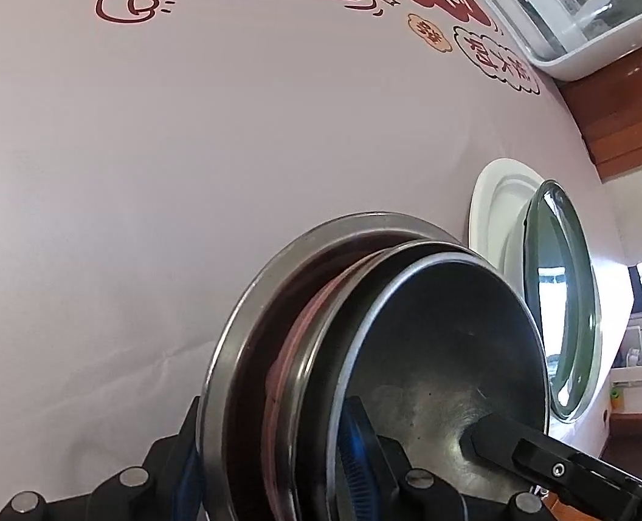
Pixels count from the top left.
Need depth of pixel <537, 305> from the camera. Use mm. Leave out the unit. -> 194
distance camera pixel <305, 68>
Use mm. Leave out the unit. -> 207
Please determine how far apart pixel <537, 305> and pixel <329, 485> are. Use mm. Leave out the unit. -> 176
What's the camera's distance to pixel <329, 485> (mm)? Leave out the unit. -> 75
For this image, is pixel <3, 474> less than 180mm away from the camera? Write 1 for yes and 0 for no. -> 1
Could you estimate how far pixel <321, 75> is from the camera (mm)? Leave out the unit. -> 211
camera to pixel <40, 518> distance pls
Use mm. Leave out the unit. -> 47
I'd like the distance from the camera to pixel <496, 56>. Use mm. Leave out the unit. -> 389
